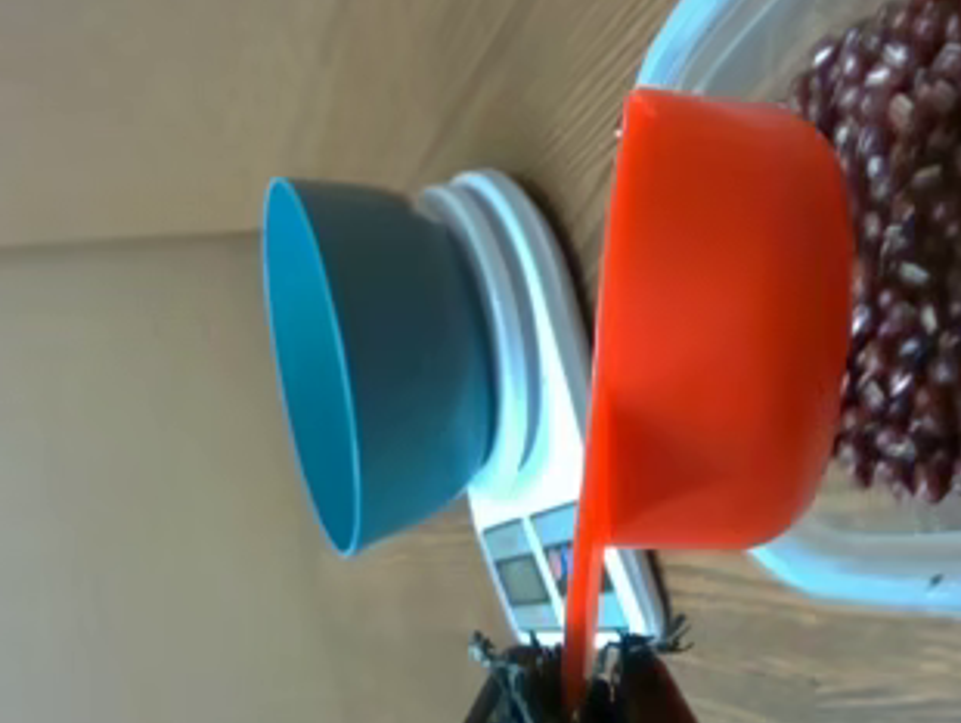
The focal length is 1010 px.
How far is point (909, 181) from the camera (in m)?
0.185
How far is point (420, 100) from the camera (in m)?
0.578
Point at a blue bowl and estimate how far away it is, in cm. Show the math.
Location: (373, 290)
Endpoints: (356, 187), (409, 521)
Size in the image = sqrt((409 - 356)**2 + (521 - 187)**2) = 338 px
Actual size ~ 13.6 cm
Depth = focal length * actual size / size in the image = 1010 * 13.6 / 338 = 40.6 cm
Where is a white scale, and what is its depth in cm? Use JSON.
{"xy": [525, 491], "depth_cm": 45.1}
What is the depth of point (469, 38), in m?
0.493
